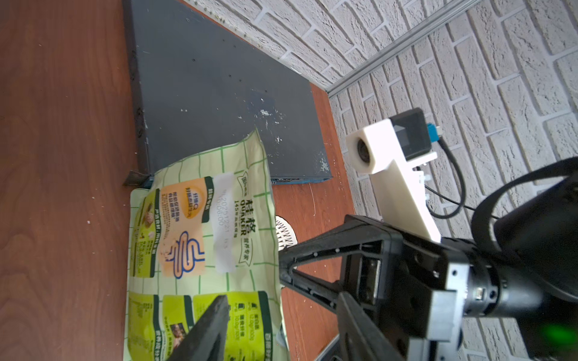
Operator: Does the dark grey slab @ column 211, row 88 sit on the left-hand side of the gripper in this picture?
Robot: Yes.
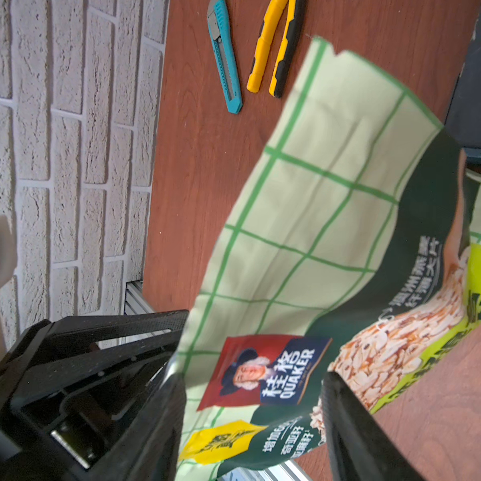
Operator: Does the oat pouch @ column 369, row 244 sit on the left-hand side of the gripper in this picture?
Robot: No.
